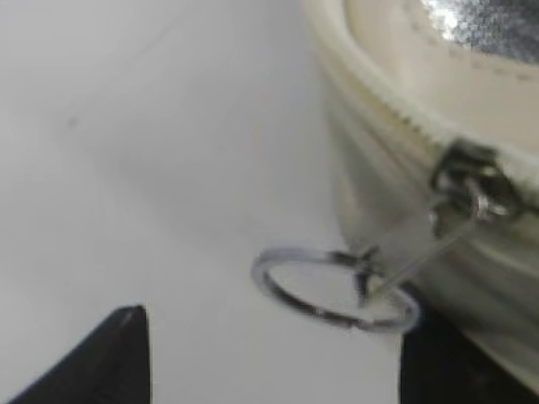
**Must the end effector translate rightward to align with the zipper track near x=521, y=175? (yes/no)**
yes

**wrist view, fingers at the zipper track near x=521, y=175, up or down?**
up

